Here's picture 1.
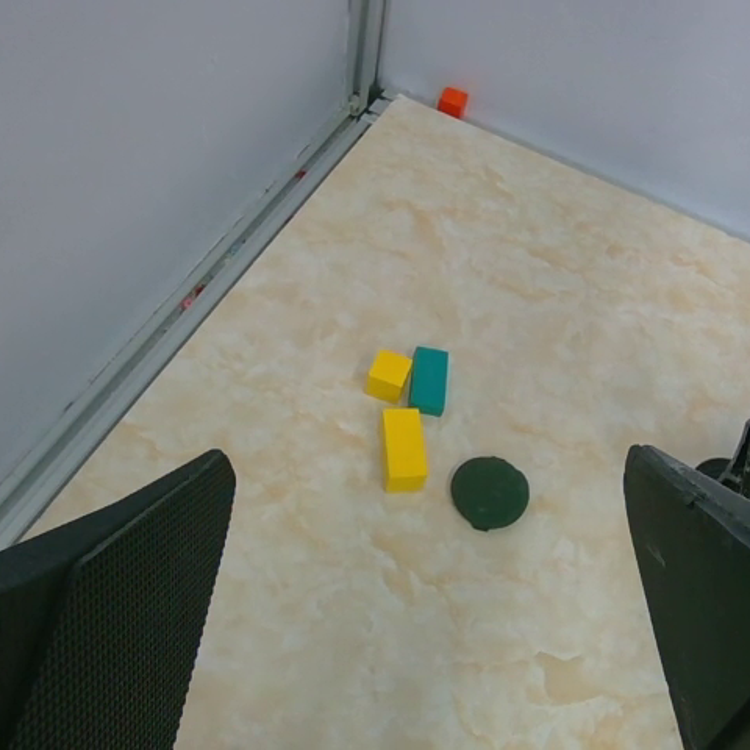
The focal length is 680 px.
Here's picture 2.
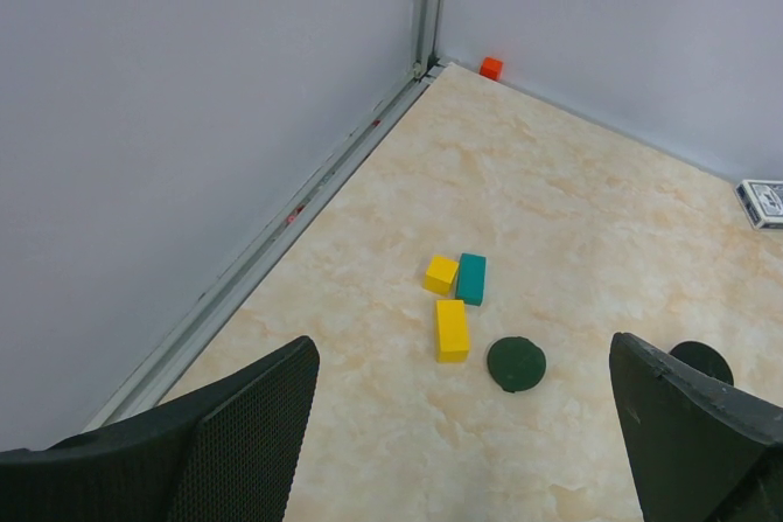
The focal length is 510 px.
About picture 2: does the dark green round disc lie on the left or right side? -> right
